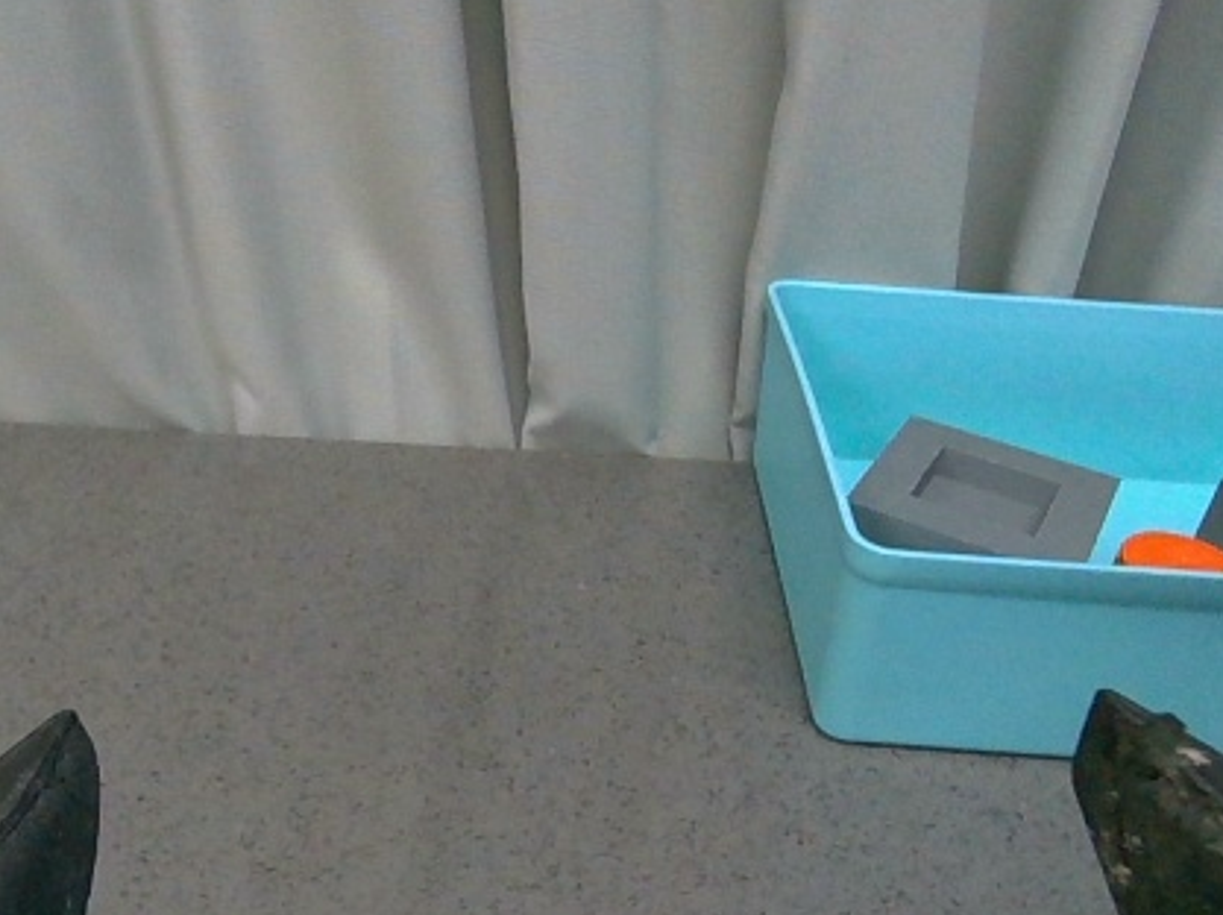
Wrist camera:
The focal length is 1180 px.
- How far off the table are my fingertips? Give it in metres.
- 0.265 m.
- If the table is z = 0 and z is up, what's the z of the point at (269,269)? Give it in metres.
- 0.098 m.
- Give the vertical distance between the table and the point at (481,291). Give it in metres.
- 0.096 m.
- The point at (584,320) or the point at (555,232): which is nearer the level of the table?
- The point at (584,320).
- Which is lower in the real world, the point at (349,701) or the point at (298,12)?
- The point at (349,701).
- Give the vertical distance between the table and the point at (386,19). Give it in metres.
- 0.228 m.
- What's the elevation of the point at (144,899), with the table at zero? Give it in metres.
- 0.000 m.
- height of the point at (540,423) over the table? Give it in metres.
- 0.022 m.
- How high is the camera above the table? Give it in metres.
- 0.337 m.
